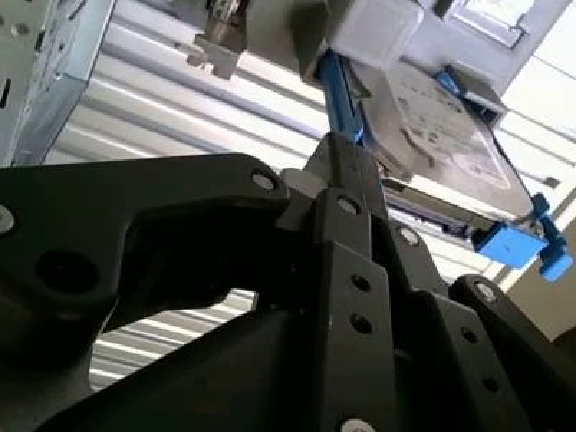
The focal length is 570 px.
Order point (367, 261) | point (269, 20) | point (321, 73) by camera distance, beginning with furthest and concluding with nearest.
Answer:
point (269, 20) > point (321, 73) > point (367, 261)

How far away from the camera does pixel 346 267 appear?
9.4 cm

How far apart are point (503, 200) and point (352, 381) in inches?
8.33

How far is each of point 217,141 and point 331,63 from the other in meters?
0.118

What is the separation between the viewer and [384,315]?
0.087 metres

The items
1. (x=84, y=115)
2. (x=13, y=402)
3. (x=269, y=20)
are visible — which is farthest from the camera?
(x=84, y=115)

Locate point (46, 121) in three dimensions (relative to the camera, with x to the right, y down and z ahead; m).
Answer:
(-0.128, -0.051, 0.305)

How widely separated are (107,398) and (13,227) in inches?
1.00

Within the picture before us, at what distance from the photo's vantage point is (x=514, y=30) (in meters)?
0.335

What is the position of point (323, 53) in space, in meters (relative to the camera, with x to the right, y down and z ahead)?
(0.020, -0.090, 0.310)

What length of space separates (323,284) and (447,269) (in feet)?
1.353

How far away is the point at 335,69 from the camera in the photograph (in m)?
0.296

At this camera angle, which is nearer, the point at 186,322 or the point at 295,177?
the point at 295,177

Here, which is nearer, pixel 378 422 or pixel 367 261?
pixel 378 422

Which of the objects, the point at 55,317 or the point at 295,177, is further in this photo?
the point at 295,177

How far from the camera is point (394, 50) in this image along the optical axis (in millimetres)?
207

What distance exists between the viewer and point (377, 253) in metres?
0.120

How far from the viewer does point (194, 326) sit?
1.627ft

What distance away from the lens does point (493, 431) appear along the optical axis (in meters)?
0.073

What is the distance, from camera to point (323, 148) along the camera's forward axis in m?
0.153

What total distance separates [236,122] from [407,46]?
123mm

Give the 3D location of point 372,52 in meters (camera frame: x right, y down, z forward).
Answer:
(0.031, -0.061, 0.206)
